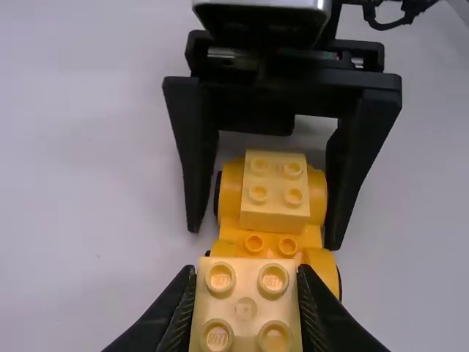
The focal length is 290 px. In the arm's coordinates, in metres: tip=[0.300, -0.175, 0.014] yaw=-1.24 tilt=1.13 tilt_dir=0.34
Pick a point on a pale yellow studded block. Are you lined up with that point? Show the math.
Pale yellow studded block: pixel (246, 311)
Going straight down, the gripper lands at: (242, 282)
Error right in the picture ≈ 0.001 m
Error up in the picture ≈ -0.011 m
Picture right, in the arm's axes = (cos(yaw), sin(yaw)) = (cos(-1.24), sin(-1.24)) = (0.325, -0.946)
Picture up, in the arm's axes = (-sin(yaw), cos(yaw)) = (0.946, 0.325)
Move = error right · picture right + error up · picture up = 0.001 · (0.325, -0.946) + (-0.011) · (0.946, 0.325) = (-0.010, -0.005) m
Goal = tip + move = (0.300, -0.175) + (-0.010, -0.005) = (0.290, -0.180) m
Length of the move = √((-0.010)² + (-0.005)²) = 0.011 m
Lined up (within 0.02 m)? 0.011 < 0.02, so yes
